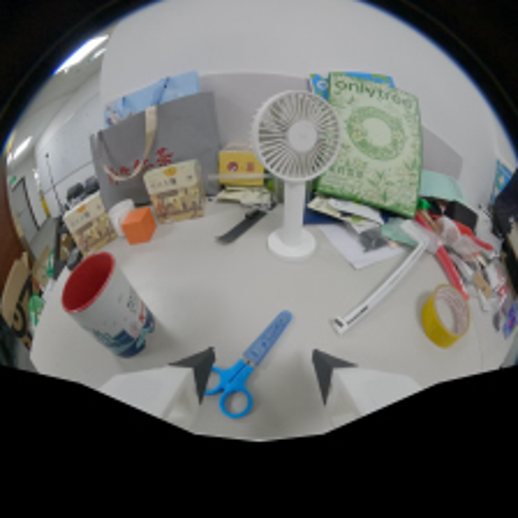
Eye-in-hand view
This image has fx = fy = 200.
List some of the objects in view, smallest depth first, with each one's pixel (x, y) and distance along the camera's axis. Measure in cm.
- blue scissors: [234, 378]; 16.2 cm
- white mug: [139, 336]; 17.7 cm
- white handheld fan: [297, 135]; 18.1 cm
- white plastic strip: [341, 324]; 19.0 cm
- green onlytree package: [380, 158]; 28.4 cm
- gray tote bag: [183, 128]; 30.0 cm
- orange cube: [137, 225]; 30.4 cm
- white mug: [123, 209]; 32.1 cm
- yellow box: [176, 190]; 32.5 cm
- black strap: [253, 216]; 35.7 cm
- yellow box: [237, 158]; 36.6 cm

